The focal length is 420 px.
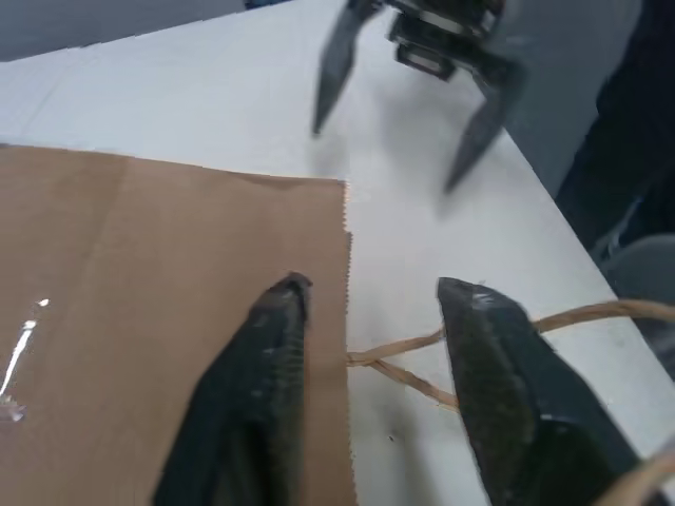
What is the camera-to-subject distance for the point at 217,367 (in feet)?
0.222

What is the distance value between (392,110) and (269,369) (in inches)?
9.96

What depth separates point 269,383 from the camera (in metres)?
0.064

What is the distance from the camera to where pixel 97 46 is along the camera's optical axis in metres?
0.459

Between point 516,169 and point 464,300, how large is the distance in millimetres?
178

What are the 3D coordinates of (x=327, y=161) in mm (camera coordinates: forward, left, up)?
(257, 7, 58)

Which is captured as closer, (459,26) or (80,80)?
(459,26)

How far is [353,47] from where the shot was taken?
8.66 inches

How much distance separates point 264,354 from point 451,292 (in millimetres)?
46

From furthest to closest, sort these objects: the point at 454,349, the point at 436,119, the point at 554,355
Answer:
1. the point at 436,119
2. the point at 454,349
3. the point at 554,355

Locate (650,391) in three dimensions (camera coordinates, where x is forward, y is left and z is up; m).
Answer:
(0.154, -0.117, -0.051)

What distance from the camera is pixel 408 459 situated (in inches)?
5.88

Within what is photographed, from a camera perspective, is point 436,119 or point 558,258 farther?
point 436,119

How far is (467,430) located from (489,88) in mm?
177

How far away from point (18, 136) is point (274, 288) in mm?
383

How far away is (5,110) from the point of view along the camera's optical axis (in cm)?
39.5

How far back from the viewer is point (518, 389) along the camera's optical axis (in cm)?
6.1

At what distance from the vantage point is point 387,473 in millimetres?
147

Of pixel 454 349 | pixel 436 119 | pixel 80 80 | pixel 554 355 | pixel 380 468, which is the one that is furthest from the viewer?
pixel 80 80

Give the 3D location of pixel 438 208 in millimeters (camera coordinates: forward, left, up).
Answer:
(224, -53, 25)

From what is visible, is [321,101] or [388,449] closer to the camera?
[388,449]

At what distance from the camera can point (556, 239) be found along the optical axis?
0.204 meters
